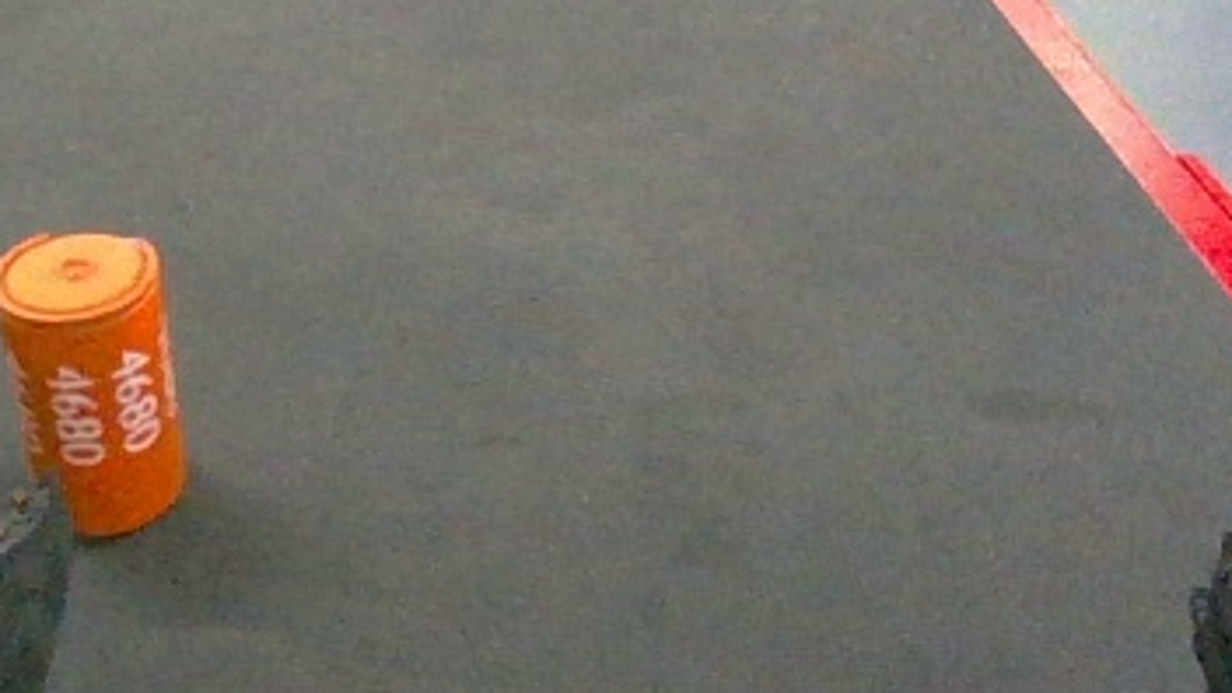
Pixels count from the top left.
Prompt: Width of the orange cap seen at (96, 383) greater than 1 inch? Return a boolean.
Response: True

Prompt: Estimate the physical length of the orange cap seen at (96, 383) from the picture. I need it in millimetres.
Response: 88 millimetres

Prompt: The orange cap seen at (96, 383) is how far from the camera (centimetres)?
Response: 37.6 centimetres

